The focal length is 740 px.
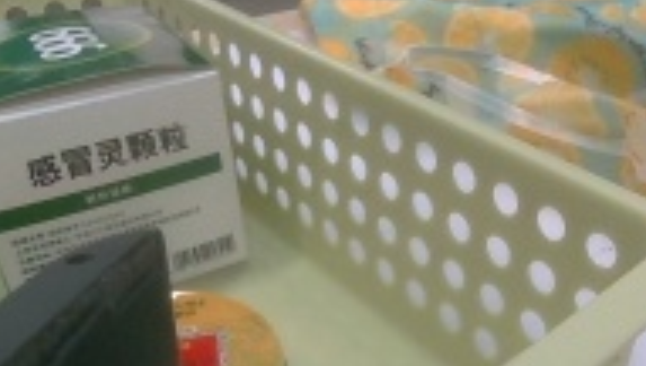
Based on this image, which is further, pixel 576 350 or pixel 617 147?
pixel 617 147

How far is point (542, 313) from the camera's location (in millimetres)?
180

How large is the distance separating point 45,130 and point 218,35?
0.084 metres

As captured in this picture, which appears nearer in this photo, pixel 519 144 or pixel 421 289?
pixel 519 144

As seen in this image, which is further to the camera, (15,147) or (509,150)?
(15,147)

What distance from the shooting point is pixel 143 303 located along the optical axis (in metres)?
0.091

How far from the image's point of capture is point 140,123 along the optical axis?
9.28 inches

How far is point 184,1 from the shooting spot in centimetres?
30.1

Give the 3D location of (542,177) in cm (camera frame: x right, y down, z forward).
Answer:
(5.3, -0.1, 17.0)

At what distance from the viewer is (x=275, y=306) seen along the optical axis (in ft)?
0.839

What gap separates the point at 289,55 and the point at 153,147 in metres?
0.052

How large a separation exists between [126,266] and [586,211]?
4.34 inches

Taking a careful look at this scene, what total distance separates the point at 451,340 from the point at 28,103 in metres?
0.139

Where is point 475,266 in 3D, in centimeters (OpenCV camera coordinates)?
(4.2, 2.3, 19.7)

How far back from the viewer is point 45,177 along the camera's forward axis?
229mm

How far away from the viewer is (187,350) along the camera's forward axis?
0.673 ft

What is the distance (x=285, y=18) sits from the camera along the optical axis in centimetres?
60.2

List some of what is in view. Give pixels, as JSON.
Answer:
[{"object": "bag", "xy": [603, 72]}]
